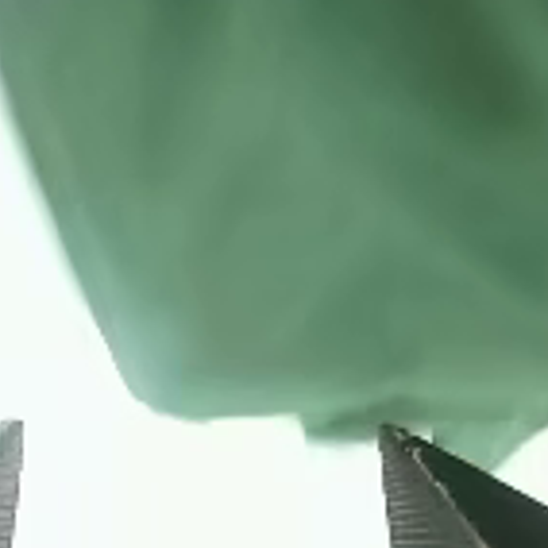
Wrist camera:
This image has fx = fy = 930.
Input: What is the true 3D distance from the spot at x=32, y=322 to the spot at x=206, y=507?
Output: ~9.8 cm
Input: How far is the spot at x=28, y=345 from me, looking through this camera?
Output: ~23.1 cm
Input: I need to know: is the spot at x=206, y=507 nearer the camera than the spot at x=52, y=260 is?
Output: no
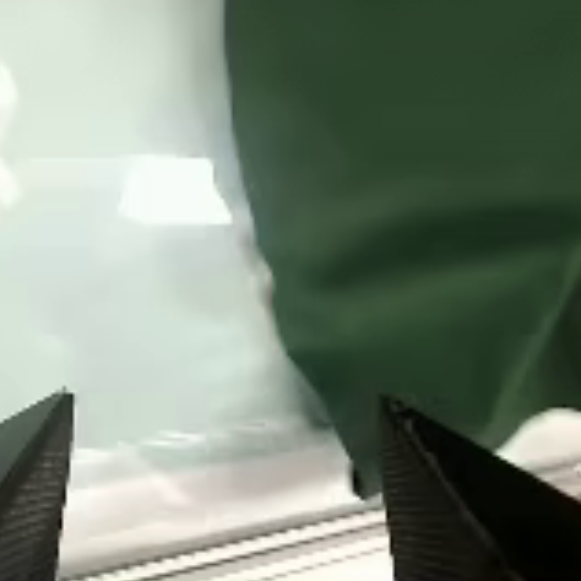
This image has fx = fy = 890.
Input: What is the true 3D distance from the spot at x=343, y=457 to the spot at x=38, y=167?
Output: ~21.2 cm
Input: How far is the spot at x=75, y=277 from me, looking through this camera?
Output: ~24.5 cm
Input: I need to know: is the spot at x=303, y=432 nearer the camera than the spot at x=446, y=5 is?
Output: no
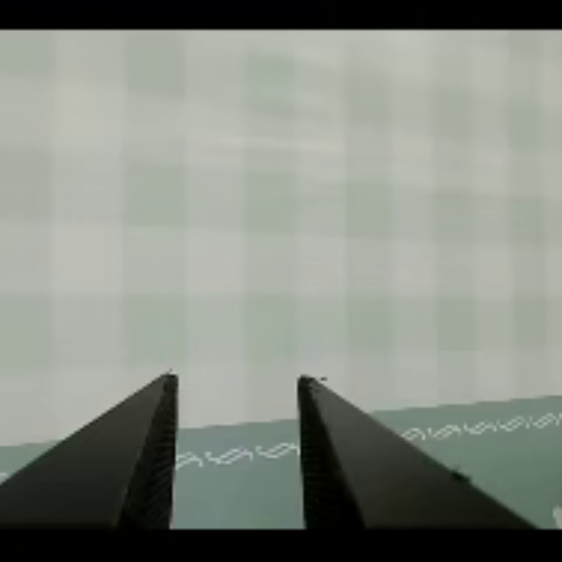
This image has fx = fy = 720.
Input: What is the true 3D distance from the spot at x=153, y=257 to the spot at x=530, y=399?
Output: ~32.1 cm
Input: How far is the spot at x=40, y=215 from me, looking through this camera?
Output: ~37.6 cm
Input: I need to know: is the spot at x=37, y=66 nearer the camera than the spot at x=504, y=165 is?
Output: yes
